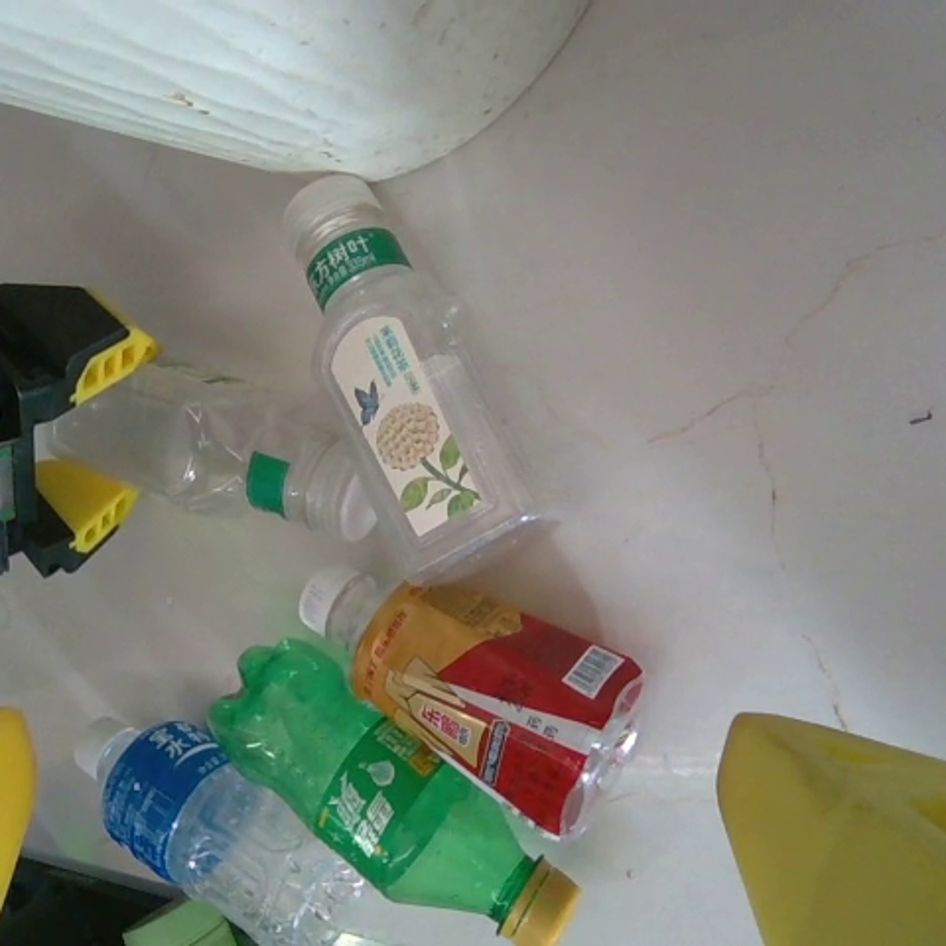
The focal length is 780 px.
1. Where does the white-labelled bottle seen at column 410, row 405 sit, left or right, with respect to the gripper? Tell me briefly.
Right, as far as I can tell.
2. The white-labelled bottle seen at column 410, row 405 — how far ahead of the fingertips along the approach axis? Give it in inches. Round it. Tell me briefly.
Still 7 inches.
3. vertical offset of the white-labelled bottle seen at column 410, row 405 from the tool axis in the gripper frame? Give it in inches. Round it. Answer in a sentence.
The gripper should go 1 inch down.
